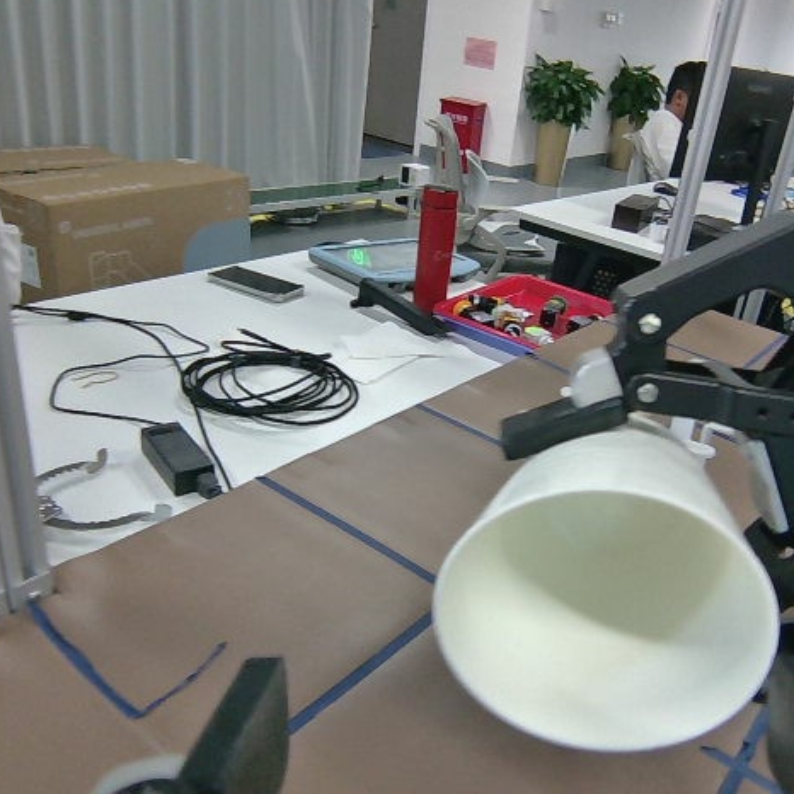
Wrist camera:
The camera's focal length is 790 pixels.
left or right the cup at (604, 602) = right
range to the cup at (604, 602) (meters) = 0.225
